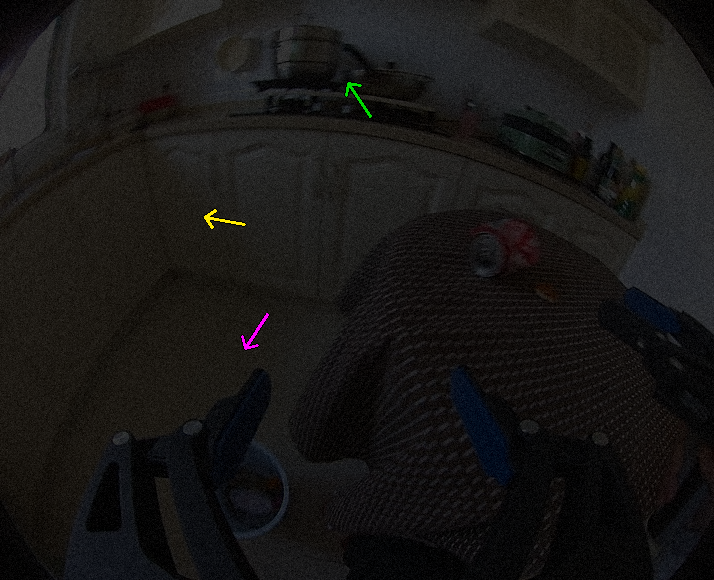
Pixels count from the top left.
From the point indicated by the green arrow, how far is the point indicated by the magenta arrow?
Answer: 106.2 cm.
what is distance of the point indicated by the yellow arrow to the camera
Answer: 94.8 cm.
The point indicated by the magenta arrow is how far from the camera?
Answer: 100.4 cm.
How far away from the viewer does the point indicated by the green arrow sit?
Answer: 73.9 cm.
